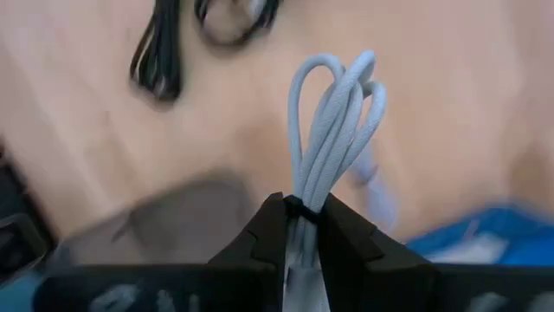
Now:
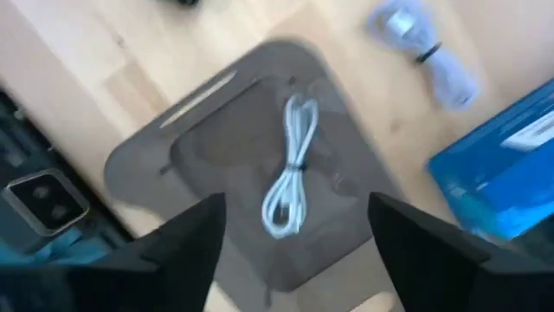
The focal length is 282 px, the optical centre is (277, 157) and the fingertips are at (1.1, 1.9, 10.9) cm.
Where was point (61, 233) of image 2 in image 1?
[12, 280]
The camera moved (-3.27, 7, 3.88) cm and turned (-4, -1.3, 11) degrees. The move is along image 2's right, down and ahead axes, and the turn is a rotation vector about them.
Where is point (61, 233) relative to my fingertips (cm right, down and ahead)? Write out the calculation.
In image 1: (12, 280)
Lens distortion: small
Corrected for the turn = (12, 280) rotated by (4, 1.3, -11) degrees = (57, 300)
Parallax in y = 300 − 233 = 67 px
Pixels from centre = 300 − 157 = 143 px
Depth = (focal length × move down − pixels from centre × move ahead) / parallax = (282 × 7 − 143 × 3.88) / 67 = (1974 − 554.84) / 67 = 1419.16 / 67 = 21.2 cm
Right of the camera ≈ -16.6 cm
Down from the camera ≈ 5.8 cm
From the fingertips = (right, down, depth) − fingertips = (-16.6, 5.8, 21.2) − (1.1, 1.9, 10.9) = (-17.7, 3.9, 10.3) cm
Would closing now pinch that exact spot? no
